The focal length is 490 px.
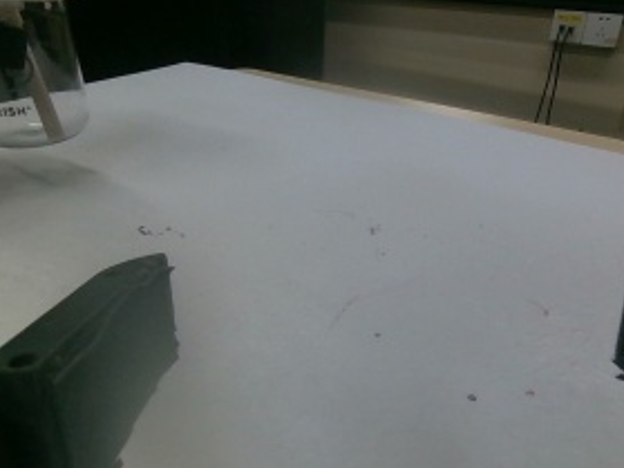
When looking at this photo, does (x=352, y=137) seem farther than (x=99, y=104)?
No

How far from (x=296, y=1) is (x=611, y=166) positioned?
1095mm

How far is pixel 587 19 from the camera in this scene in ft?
3.970

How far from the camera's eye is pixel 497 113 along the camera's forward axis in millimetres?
1501

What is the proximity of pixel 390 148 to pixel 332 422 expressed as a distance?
26.5 cm

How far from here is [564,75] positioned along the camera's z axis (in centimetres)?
132.4

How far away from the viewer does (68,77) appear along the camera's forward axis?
0.315 m

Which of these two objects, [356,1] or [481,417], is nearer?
[481,417]

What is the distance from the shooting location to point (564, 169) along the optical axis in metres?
0.342

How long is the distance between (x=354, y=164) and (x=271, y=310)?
0.564 feet

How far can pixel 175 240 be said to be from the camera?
10.82 inches

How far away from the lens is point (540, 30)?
1.318 metres

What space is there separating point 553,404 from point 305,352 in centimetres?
9.4

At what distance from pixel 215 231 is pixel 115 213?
0.070m

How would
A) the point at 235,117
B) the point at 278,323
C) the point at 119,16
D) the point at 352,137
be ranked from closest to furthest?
the point at 278,323, the point at 352,137, the point at 235,117, the point at 119,16

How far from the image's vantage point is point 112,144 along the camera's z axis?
0.414 m

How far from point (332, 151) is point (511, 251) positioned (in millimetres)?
178

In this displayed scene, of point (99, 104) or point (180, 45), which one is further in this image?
point (180, 45)

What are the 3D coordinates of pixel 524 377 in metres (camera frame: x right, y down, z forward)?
(0.080, 0.054, 0.176)

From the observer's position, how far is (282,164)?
14.31 inches

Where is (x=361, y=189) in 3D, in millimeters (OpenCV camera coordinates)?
(33, -30, 324)

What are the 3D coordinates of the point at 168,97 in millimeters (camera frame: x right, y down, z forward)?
(-152, -146, 534)

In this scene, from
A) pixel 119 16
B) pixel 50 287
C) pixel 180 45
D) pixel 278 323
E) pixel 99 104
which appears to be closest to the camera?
pixel 278 323
